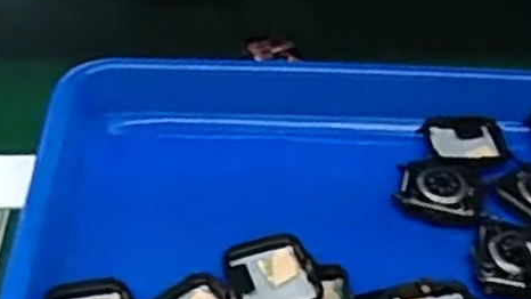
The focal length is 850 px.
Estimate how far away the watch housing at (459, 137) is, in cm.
46.4
